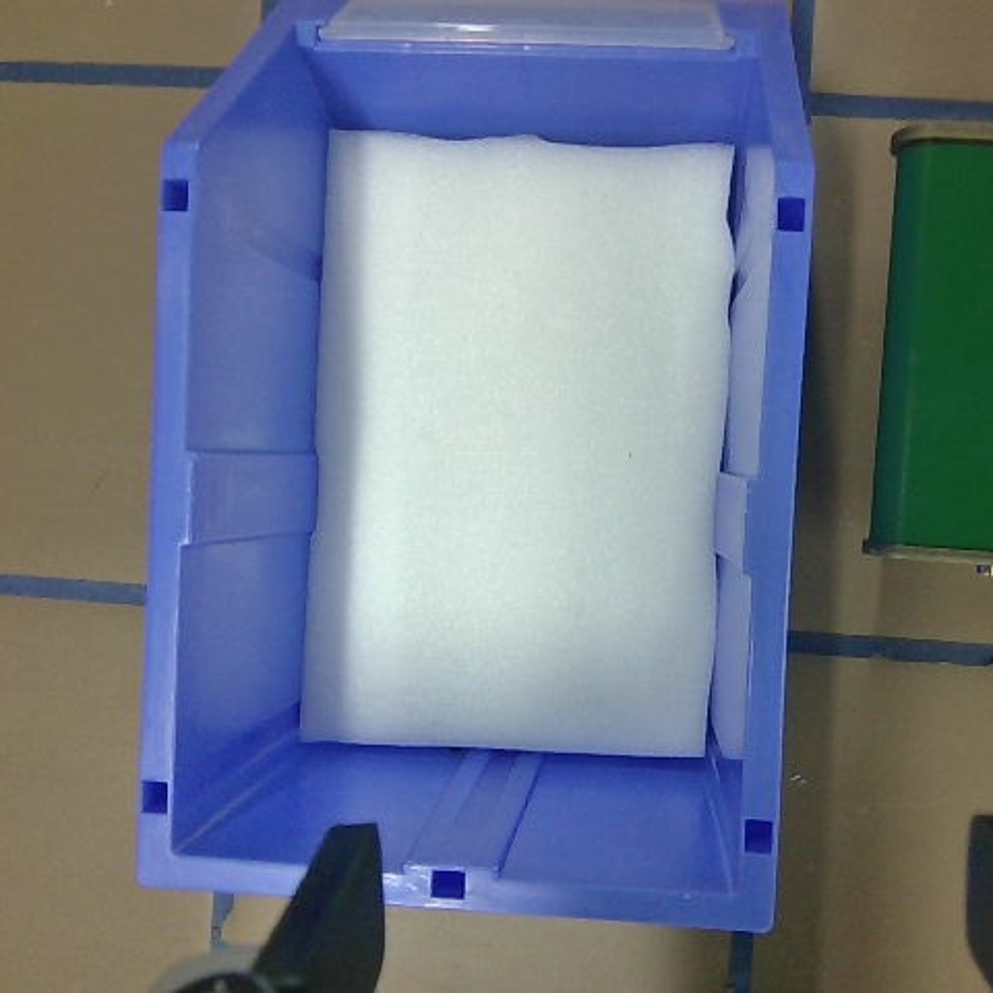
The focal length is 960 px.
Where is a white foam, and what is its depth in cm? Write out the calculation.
Pixel: (520, 394)
Edge pixels: (505, 747), (533, 139)
Apparent size = √((533 - 505)² + (747 - 139)²) = 609 px
True size ≈ 24.7 cm
Distance = focal length × true size / apparent size = 960 × 24.7 / 609 = 38.9 cm
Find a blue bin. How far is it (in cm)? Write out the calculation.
Pixel: (507, 832)
Edge pixels: (450, 907), (493, 47)
Apparent size = √((493 - 450)² + (907 - 47)²) = 861 px
True size ≈ 30.0 cm
Distance = focal length × true size / apparent size = 960 × 30.0 / 861 = 33.4 cm
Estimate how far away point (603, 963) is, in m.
0.426
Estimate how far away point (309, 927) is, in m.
0.113
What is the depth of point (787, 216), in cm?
28.2
